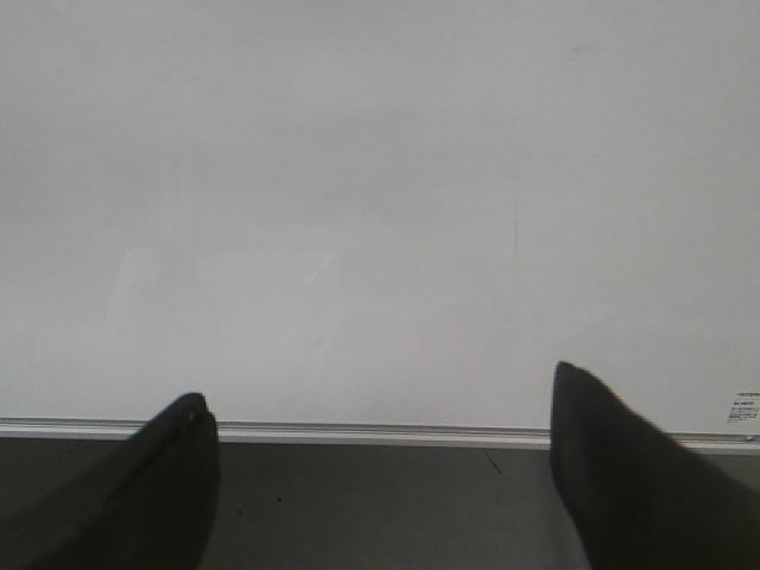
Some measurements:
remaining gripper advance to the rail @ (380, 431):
24 centimetres.
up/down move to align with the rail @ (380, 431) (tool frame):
17 centimetres down.
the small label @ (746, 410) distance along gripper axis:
23 centimetres.
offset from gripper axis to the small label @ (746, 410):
24 centimetres right; 15 centimetres down.
